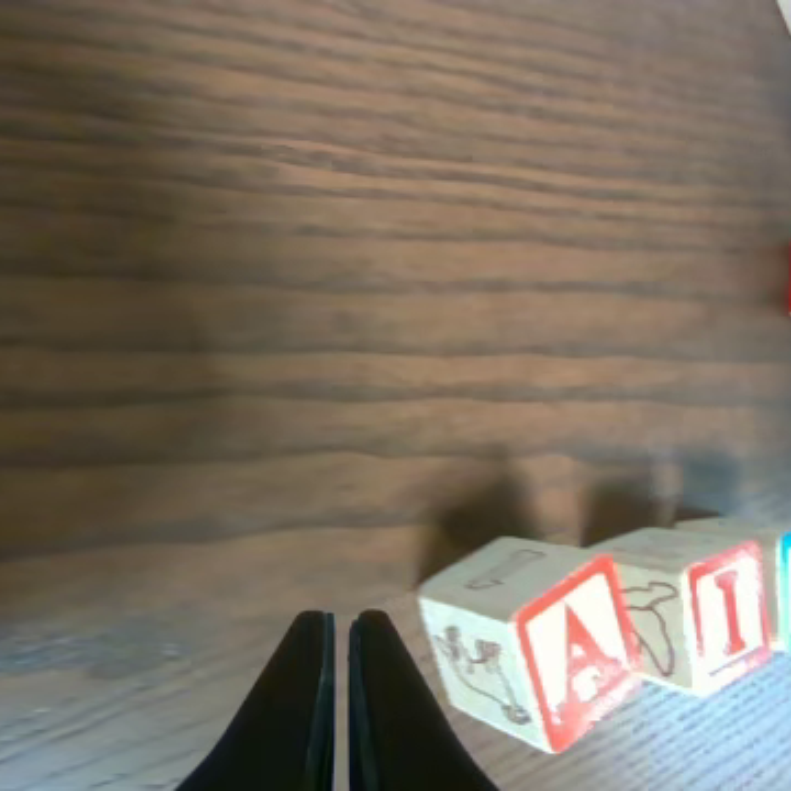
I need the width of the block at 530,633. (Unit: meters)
Somewhere near 0.04 m.

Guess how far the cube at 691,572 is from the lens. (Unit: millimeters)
Approximately 158 mm.

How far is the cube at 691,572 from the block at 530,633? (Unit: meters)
Looks like 0.05 m.

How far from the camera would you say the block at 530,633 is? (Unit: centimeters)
Depth: 13 cm.

